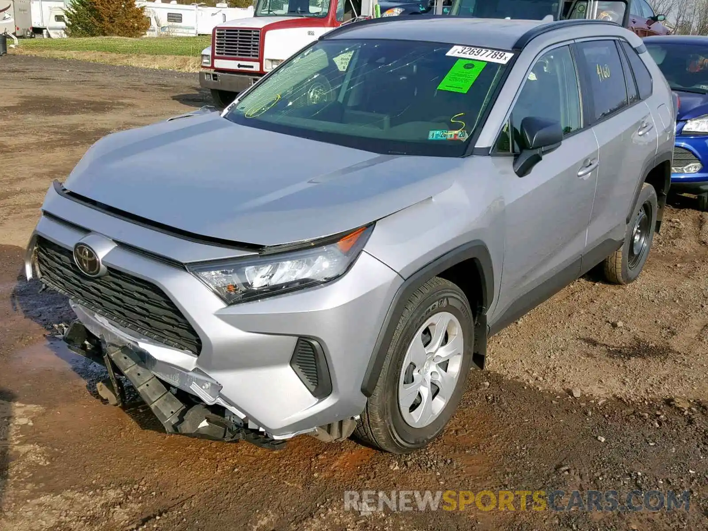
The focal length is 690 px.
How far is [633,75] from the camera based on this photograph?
4.88 m

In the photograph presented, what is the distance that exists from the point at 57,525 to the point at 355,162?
1.93 meters

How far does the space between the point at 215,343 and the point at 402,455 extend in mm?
1210

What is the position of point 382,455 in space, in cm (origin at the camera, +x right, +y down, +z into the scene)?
(13, 89, 321)

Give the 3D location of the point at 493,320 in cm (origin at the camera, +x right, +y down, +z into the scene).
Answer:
(70, 28, 349)

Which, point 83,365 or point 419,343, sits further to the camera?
point 83,365

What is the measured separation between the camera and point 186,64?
24.2 meters

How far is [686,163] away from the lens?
709cm

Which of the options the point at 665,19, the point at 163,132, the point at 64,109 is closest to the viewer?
the point at 163,132

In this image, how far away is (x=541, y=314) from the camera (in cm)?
488

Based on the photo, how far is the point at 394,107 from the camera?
3654mm

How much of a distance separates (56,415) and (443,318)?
1.97 metres

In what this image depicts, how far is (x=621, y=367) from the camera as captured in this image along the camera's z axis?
163 inches

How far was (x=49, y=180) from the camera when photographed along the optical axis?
25.0 ft

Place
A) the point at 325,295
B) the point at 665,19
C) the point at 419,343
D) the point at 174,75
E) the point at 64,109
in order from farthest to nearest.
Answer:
the point at 174,75, the point at 665,19, the point at 64,109, the point at 419,343, the point at 325,295

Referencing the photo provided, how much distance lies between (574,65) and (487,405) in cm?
206

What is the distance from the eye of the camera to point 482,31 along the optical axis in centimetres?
389

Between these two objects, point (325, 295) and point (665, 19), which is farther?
point (665, 19)

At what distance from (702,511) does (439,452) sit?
3.71 feet

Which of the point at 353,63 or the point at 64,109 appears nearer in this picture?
the point at 353,63

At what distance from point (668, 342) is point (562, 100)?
1770 millimetres

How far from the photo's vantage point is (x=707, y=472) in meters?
3.15

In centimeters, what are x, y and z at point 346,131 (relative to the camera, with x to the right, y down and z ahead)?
(-4, -69, 355)
